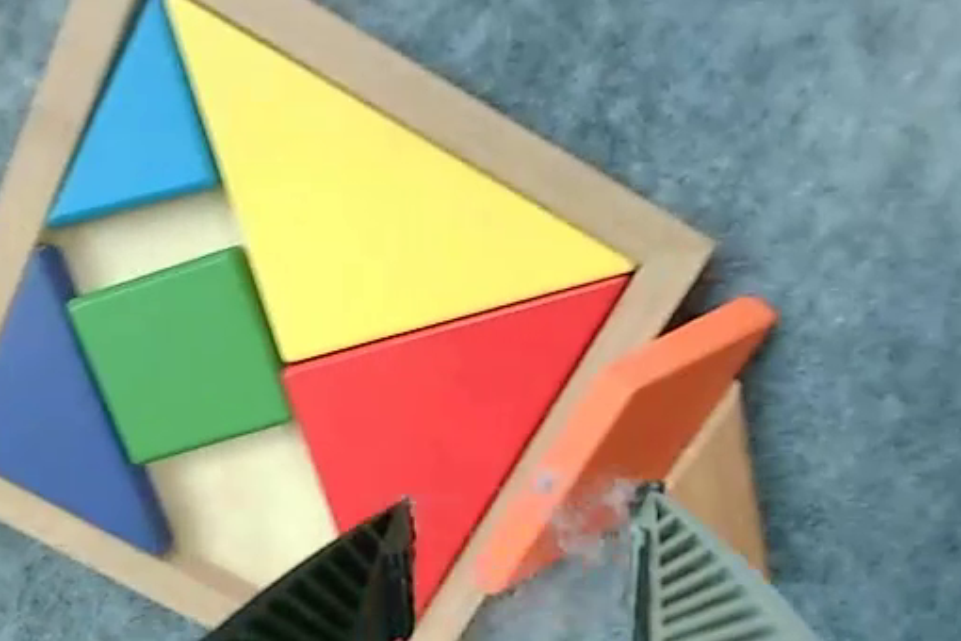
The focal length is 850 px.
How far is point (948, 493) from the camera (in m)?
0.171
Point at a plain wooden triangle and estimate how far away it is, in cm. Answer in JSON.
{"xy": [726, 489], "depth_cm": 16.6}
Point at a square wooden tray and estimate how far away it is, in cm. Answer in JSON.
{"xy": [426, 125], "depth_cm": 15.0}
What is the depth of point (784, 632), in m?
0.094
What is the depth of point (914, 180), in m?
0.155
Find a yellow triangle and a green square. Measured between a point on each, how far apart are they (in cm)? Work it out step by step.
Yellow triangle: at (370, 198), depth: about 15.4 cm
Green square: at (181, 351), depth: about 16.4 cm
Difference in the image plane: about 4.6 cm
Depth difference = 16.4 - 15.4 = 1.0 cm
Distance = sqrt(difference in the image plane^2 + depth difference^2) = sqrt(4.6^2 + 1.0^2) = 4.7 cm
